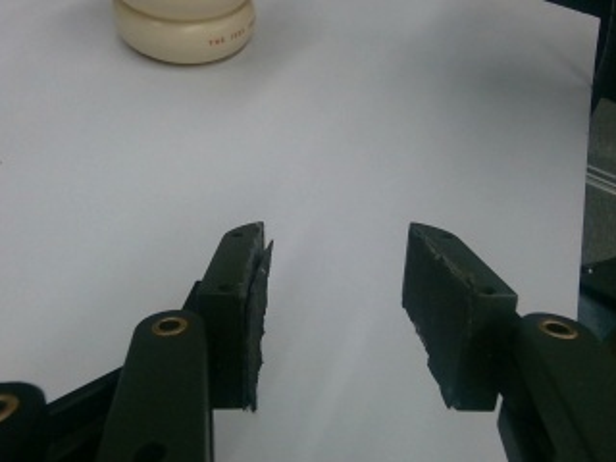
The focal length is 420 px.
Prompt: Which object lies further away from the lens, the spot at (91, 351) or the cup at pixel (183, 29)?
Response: I think the cup at pixel (183, 29).

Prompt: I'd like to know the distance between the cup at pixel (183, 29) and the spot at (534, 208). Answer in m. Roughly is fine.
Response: 0.25 metres or so.

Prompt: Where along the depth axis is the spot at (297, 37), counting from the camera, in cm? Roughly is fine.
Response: Roughly 33 centimetres.

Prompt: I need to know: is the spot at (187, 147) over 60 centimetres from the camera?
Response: no

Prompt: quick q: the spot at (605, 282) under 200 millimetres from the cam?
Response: no

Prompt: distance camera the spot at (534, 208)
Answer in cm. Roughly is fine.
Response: Its depth is about 26 centimetres.

